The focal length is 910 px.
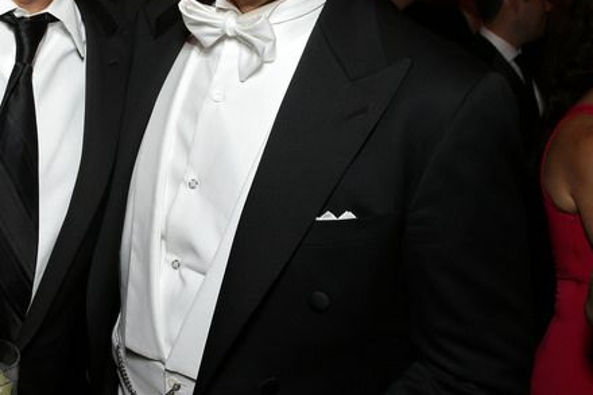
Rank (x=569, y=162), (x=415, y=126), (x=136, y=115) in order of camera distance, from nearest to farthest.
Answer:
(x=415, y=126) → (x=136, y=115) → (x=569, y=162)

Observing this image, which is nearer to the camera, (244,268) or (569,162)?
(244,268)

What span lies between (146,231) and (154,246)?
43 mm

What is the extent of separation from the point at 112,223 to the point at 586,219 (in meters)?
1.70

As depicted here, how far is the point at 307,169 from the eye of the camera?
5.31 ft

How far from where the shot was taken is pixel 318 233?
1.62 metres

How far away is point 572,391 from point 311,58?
1.72m

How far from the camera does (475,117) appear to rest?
5.20ft

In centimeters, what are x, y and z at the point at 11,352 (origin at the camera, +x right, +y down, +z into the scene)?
(-46, 25, 146)

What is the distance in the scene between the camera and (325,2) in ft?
5.88

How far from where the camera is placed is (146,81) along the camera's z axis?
1947mm

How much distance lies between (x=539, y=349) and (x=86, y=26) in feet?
6.29

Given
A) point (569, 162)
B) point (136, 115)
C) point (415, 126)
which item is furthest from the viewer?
point (569, 162)

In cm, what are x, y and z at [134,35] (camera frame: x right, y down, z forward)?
(-38, -38, 208)

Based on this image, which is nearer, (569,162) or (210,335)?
(210,335)

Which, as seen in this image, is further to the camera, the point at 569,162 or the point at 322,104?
the point at 569,162

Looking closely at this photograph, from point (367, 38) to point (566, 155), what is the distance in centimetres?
158

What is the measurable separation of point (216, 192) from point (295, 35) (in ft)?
1.13

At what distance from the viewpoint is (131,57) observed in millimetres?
2032

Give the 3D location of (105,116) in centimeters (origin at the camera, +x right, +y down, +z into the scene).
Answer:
(-40, -17, 188)

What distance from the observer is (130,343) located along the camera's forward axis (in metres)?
1.88

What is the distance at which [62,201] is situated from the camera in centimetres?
182

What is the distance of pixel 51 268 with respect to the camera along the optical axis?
1761 mm
